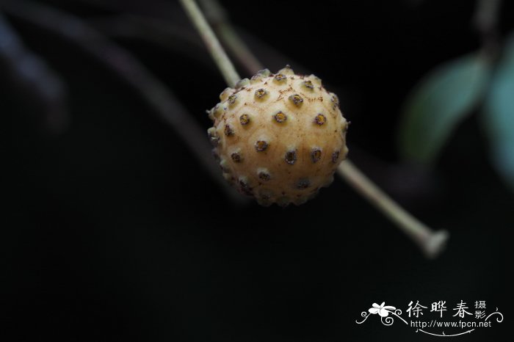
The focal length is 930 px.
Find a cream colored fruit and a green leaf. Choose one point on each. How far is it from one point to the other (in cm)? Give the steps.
Cream colored fruit: at (278, 136), depth: about 13.3 cm
Green leaf: at (440, 106), depth: about 20.0 cm
Difference in the image plane: about 3.7 cm
Depth difference = 20.0 - 13.3 = 6.7 cm
Straight-line distance = sqrt(difference in the image plane^2 + depth difference^2) = sqrt(3.7^2 + 6.7^2) = 7.7 cm
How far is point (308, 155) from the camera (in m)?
0.134
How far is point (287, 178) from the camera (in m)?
0.135
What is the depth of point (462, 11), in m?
0.241
